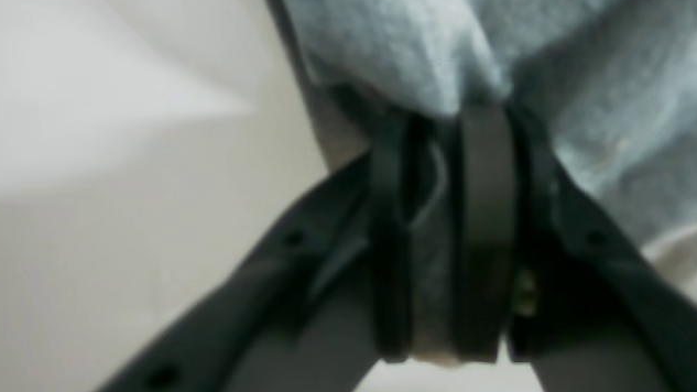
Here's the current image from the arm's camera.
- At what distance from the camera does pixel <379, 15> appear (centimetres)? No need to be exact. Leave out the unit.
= 10
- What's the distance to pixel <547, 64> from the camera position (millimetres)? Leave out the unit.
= 108
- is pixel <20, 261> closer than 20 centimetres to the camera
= yes
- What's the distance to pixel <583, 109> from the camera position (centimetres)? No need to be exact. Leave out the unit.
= 11
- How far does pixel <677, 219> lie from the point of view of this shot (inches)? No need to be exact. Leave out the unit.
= 4
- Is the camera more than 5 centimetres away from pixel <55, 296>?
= yes
